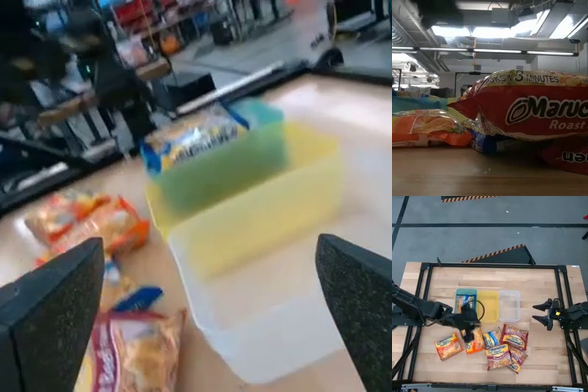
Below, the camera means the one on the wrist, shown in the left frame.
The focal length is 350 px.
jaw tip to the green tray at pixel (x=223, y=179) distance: 0.324 metres
